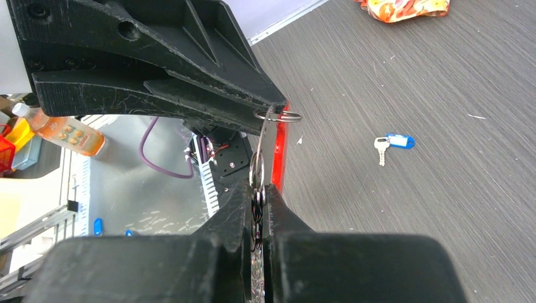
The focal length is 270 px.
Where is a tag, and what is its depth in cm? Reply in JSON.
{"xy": [402, 141], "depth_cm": 45.9}
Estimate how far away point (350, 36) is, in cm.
59.3
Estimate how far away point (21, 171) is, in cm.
244.2
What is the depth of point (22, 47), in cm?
12.1
